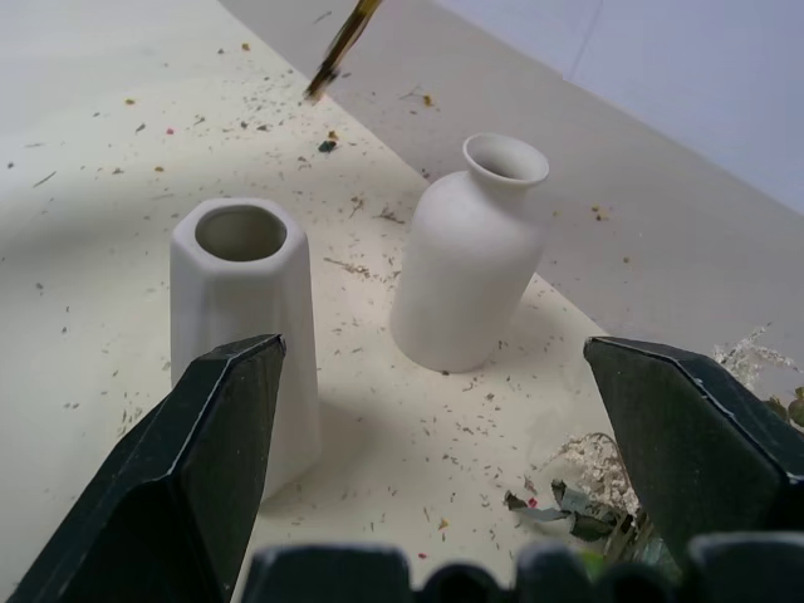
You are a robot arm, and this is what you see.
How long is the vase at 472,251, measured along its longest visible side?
14.4 cm or so.

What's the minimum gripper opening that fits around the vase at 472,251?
I'd put it at 6.9 cm.

